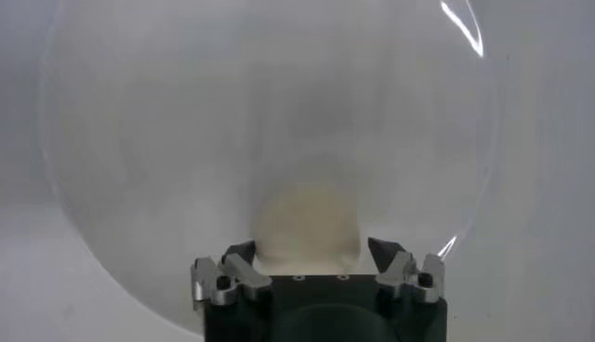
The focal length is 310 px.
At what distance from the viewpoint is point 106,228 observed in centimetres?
19.9

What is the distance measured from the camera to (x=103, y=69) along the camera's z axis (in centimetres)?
18.3

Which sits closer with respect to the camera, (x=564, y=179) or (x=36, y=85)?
(x=36, y=85)

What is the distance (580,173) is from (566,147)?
0.037 m

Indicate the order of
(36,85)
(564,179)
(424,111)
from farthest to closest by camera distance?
(564,179), (424,111), (36,85)

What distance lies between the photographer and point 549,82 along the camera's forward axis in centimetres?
29.3

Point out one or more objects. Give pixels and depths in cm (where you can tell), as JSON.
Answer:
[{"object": "plate", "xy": [187, 139], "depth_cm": 20.7}, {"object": "baozi", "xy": [307, 223]}]

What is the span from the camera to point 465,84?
0.248 m

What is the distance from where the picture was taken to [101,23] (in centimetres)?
17.8

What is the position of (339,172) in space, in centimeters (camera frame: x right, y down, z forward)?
(3.0, -0.2, 24.1)

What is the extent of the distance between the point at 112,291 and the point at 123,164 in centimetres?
8.9

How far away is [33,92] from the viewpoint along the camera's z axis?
0.185 metres

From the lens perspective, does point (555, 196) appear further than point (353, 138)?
Yes

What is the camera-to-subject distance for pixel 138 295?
212 millimetres

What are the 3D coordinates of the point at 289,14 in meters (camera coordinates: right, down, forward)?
(-0.008, -0.112, 0.215)

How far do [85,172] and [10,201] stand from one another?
0.049m

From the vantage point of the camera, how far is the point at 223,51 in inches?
8.13
